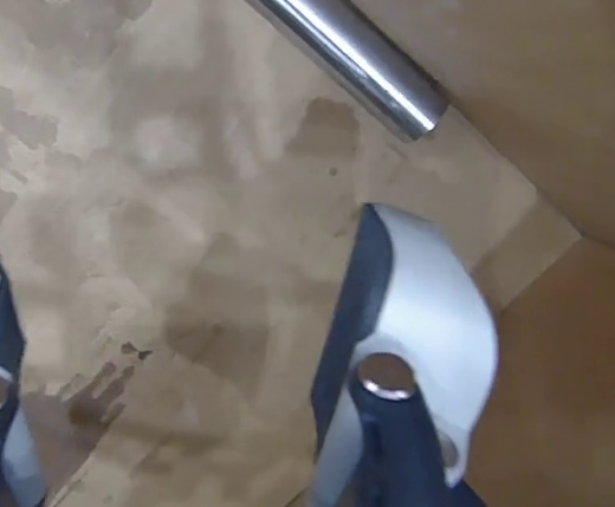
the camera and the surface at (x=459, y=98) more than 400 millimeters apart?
no
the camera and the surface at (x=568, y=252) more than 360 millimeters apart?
no
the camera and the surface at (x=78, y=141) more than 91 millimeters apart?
yes
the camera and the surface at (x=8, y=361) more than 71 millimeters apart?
yes
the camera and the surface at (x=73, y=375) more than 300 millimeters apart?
no
